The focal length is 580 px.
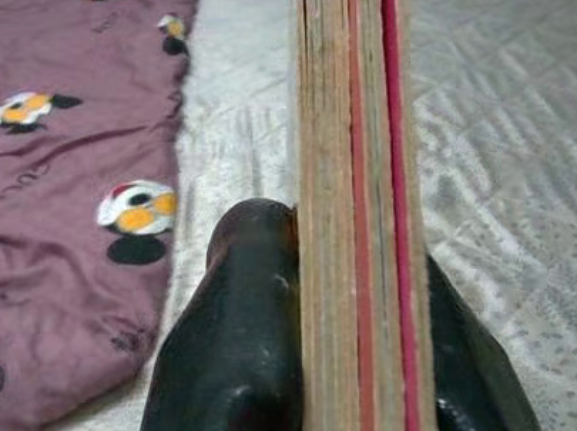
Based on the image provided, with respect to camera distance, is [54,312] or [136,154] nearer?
[54,312]

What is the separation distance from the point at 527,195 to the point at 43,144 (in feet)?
1.958

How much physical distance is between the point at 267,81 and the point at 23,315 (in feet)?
1.736

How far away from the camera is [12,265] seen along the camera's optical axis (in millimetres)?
574

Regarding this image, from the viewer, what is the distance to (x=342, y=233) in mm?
65

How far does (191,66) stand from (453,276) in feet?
1.937

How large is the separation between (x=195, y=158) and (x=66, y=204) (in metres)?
0.175

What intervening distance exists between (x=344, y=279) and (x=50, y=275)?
1.792 feet

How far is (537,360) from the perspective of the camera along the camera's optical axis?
485 mm

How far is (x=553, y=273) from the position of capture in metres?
0.557

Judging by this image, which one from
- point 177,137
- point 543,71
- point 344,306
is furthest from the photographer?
point 543,71

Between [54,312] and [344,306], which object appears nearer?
[344,306]

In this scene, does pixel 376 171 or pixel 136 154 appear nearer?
pixel 376 171

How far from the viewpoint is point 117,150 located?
0.721 m

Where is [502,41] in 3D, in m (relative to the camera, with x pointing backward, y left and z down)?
(-0.967, -0.358, -0.292)

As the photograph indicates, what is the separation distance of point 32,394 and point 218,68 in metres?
0.628

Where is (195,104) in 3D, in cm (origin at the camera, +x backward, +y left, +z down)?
(-84.9, 13.7, -16.4)

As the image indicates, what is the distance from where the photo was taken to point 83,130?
2.514 ft

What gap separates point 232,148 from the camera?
75.7 centimetres

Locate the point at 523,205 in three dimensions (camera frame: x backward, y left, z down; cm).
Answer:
(-63.7, -25.7, -1.1)

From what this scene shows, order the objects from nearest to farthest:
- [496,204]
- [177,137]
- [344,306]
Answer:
[344,306] → [496,204] → [177,137]

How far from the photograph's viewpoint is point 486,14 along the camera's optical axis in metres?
1.060

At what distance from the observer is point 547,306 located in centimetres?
52.8
